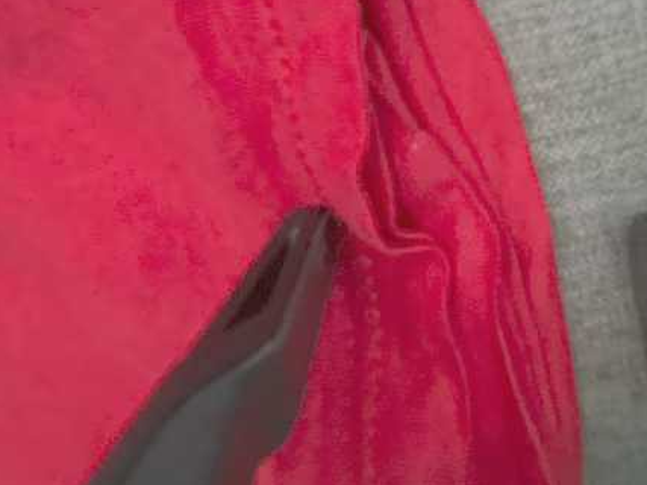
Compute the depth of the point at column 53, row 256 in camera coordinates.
Approximately 0.13 metres.
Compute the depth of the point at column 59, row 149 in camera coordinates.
Approximately 0.12 metres.
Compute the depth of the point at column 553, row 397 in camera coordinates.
Approximately 0.10 metres.
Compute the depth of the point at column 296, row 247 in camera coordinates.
Approximately 0.10 metres.
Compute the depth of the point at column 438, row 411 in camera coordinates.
Approximately 0.10 metres.
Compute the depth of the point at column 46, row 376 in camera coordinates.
Approximately 0.14 metres.
